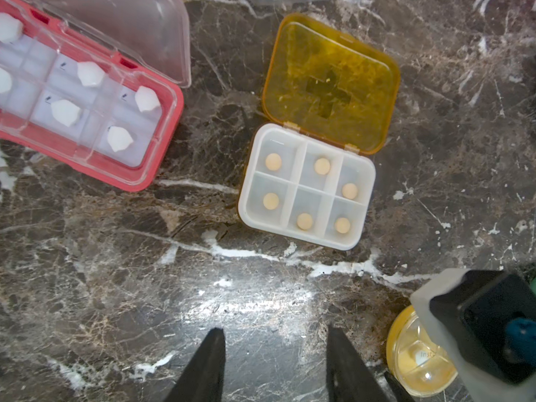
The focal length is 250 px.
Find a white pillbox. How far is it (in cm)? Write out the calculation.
Position in the image: (307, 185)
Opposite edges: (269, 119), (381, 147)
Size in pixels = √((381 - 269)² + (147 - 119)²) = 115 px
Real size ≈ 9.1 cm
Depth = focal length × real size / size in pixels = 250 × 9.1 / 115 = 19.8 cm
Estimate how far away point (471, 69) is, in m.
0.217
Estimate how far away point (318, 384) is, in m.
0.202
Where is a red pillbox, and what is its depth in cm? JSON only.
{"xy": [51, 89], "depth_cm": 14.2}
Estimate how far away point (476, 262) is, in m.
0.233
